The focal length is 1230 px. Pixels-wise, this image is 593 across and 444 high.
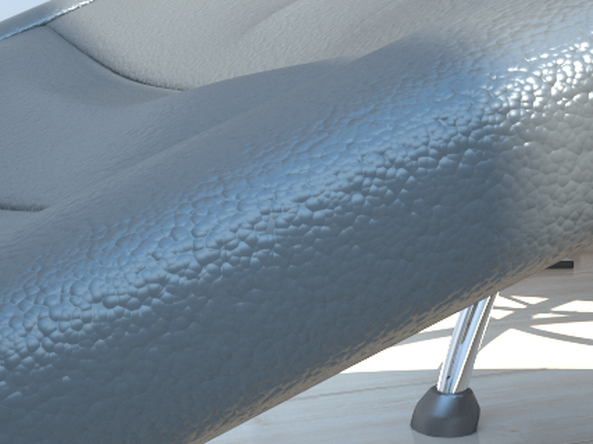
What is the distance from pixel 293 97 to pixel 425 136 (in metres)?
0.04

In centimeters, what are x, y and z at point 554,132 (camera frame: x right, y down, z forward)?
(6, -2, 28)

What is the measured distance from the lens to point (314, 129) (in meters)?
0.28

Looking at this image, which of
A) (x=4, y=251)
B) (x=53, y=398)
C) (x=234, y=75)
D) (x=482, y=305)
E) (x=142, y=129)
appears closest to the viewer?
(x=53, y=398)

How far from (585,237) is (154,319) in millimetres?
106

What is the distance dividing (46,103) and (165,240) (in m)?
0.32

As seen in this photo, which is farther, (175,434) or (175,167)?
(175,167)

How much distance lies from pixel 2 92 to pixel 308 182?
409mm

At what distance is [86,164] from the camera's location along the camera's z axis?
369 millimetres

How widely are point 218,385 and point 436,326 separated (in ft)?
5.32

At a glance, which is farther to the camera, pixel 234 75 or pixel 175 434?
pixel 234 75

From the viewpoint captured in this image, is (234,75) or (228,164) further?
(234,75)

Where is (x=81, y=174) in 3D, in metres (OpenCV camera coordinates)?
(-0.06, -0.01, 0.36)

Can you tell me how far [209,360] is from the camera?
0.26 m

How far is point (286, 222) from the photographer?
0.87 feet

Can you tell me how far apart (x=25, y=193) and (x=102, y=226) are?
0.43ft

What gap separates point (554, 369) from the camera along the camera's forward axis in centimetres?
165

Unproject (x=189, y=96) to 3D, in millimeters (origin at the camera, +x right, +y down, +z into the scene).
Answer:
(-34, -39, 385)

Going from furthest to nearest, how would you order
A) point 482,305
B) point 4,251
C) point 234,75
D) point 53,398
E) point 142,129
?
point 482,305
point 234,75
point 142,129
point 4,251
point 53,398

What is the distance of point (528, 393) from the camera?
154cm

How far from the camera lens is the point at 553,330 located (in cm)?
185

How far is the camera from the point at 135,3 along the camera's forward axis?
30.2 inches

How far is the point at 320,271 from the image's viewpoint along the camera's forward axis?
0.88 feet
